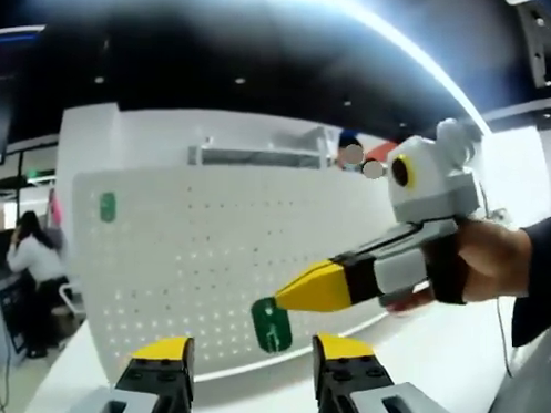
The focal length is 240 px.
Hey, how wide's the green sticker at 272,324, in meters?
Approx. 0.022 m.
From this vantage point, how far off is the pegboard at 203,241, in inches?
Approx. 14.2 in.
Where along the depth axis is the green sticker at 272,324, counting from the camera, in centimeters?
Approx. 14.6 cm.
